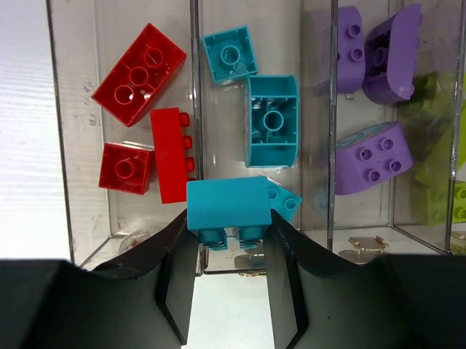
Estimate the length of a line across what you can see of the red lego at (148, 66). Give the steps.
Physical size: about 6.2 cm
Edge pixels: (111, 113), (169, 40)
Size in pixels = sqrt((169 - 111)^2 + (113 - 40)^2) = 93 px
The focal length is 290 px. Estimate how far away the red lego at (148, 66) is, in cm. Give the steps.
Depth = focal length * physical size / size in pixels = 290 * 6.2 / 93 = 19.3 cm
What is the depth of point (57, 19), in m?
0.205
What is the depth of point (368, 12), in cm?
21.9
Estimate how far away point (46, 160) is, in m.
0.217
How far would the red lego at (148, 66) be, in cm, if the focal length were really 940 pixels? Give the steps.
Depth = focal length * physical size / size in pixels = 940 * 6.2 / 93 = 62.7 cm
